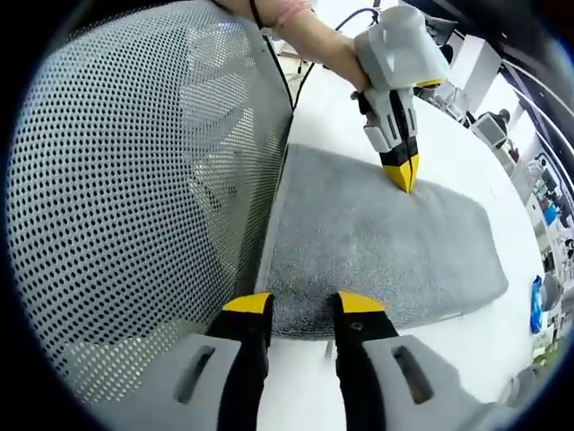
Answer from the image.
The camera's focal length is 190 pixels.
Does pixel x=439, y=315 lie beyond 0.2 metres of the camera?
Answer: no
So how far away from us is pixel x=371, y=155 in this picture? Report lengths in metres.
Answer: around 0.244 metres
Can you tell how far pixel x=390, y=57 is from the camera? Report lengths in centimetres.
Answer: around 9.7 centimetres
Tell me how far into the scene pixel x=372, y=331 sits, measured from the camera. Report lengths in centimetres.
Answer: around 6.3 centimetres
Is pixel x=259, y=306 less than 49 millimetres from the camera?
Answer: no
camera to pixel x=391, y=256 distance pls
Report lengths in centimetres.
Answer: around 14.1 centimetres
